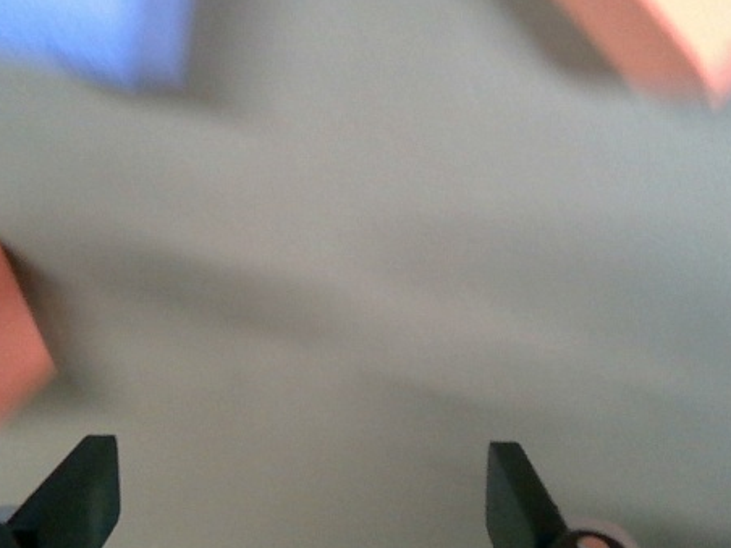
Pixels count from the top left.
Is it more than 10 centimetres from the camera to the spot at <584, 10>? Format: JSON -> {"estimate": true}
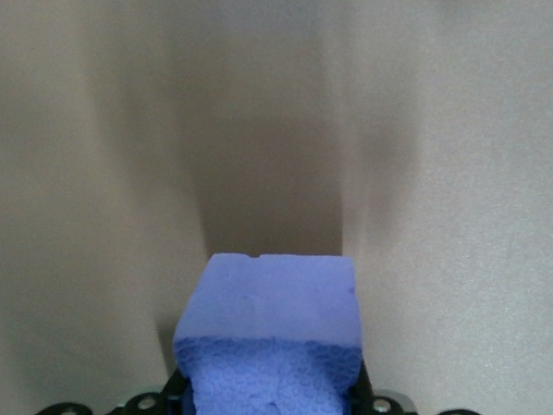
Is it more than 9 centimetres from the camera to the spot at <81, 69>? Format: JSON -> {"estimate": true}
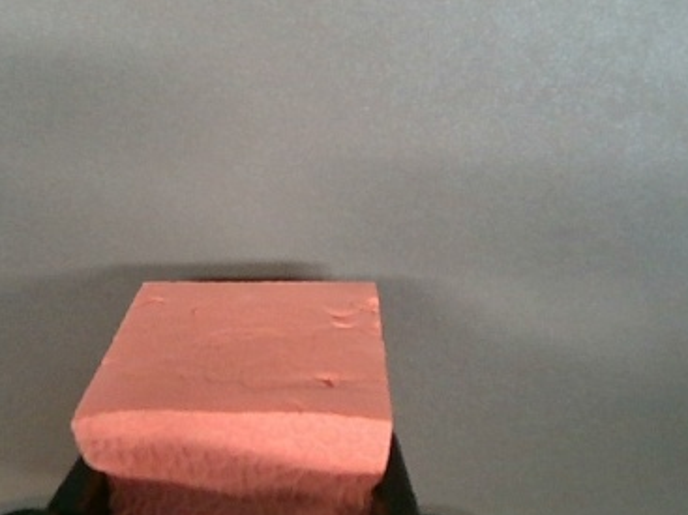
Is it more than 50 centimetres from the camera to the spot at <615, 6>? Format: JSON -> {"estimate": false}
